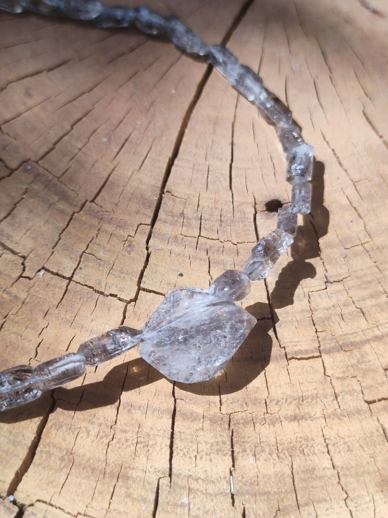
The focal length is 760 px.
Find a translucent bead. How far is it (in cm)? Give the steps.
Pixel: (109, 345)
Opposite edges: (83, 355), (140, 332)
Apparent size = √((140 - 83)² + (355 - 332)²) = 61 px
True size ≈ 1.3 cm
Distance = focal length · true size / apparent size = 760 · 1.3 / 61 = 16.2 cm
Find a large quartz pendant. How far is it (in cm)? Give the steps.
Pixel: (194, 334)
Opposite edges: (141, 355), (249, 314)
Apparent size = √((249 - 141)² + (355 - 314)²) = 116 px
True size ≈ 2.4 cm
Distance = focal length · true size / apparent size = 760 · 2.4 / 116 = 15.7 cm
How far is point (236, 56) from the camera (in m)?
0.209
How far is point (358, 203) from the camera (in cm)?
18.4
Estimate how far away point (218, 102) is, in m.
0.204
